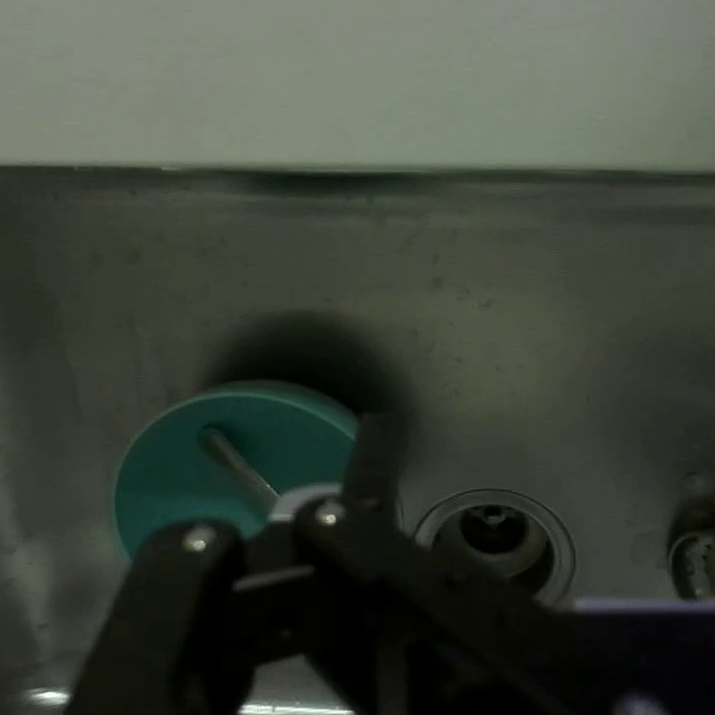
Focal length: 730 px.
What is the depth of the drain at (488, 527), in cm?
51.6
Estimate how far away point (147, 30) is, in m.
0.259
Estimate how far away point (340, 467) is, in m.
0.480
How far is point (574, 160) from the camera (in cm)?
25.4
